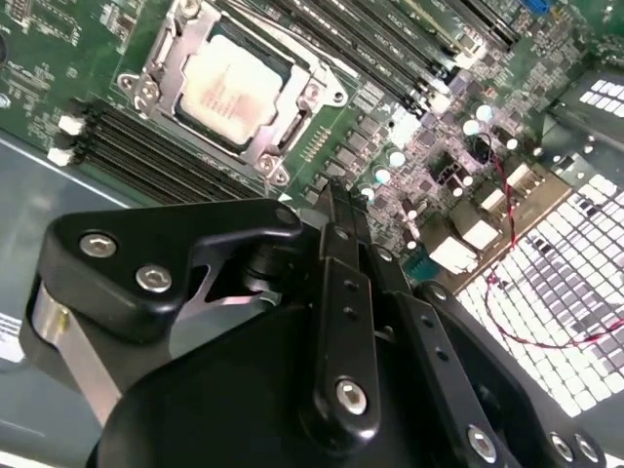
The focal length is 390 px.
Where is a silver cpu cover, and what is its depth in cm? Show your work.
Location: (198, 75)
Opposite edges: (159, 32), (299, 136)
Size in pixels = sqrt((299 - 159)**2 + (136 - 32)**2) = 174 px
Real size ~ 8.3 cm
Distance = focal length * real size / size in pixels = 390 * 8.3 / 174 = 18.6 cm
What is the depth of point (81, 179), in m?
0.221
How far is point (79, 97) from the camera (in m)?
0.202
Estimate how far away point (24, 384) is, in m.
0.133
